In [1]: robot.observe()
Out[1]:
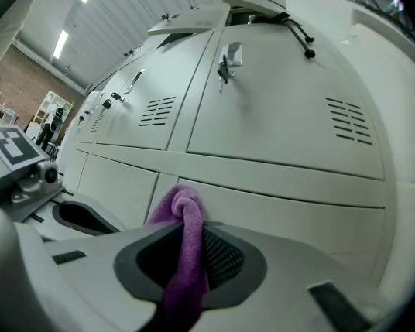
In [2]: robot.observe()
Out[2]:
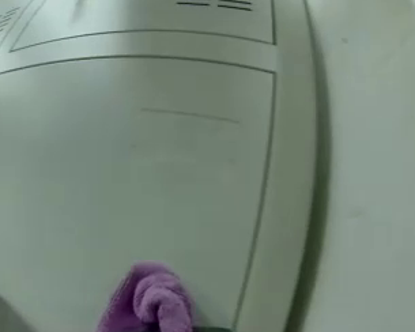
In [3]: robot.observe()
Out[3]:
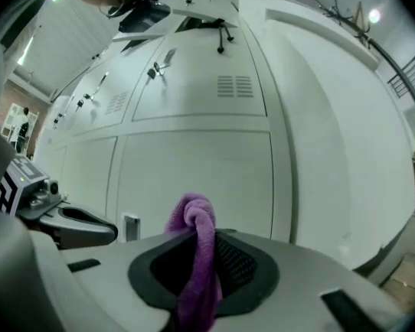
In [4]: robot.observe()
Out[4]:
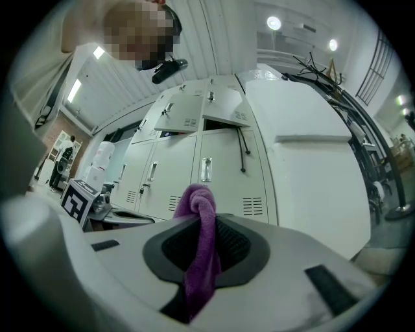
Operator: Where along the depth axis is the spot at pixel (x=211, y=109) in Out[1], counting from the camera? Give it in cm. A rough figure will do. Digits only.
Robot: 15
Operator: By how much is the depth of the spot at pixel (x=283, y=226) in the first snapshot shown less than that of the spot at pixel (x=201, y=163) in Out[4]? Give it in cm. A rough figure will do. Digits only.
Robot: 34
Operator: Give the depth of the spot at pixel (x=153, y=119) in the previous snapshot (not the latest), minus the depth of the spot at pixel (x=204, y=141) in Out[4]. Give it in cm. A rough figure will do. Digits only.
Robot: -28
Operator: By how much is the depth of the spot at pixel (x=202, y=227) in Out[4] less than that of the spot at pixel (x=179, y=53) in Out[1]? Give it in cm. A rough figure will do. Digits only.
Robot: 14
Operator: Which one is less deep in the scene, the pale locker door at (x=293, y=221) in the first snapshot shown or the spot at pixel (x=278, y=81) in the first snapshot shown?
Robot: pale locker door at (x=293, y=221) in the first snapshot shown
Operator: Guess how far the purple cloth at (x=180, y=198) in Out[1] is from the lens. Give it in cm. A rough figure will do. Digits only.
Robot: 10
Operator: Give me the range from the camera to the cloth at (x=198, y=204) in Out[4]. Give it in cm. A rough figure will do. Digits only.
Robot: 10
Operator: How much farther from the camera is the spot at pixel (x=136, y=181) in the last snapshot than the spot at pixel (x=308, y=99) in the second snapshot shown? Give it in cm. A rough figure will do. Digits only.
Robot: 33
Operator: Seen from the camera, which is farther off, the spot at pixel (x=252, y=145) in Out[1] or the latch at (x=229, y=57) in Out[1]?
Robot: latch at (x=229, y=57) in Out[1]
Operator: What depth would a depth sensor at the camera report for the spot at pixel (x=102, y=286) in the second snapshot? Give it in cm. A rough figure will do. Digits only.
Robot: 10
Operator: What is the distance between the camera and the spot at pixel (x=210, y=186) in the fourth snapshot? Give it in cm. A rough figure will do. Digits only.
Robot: 37
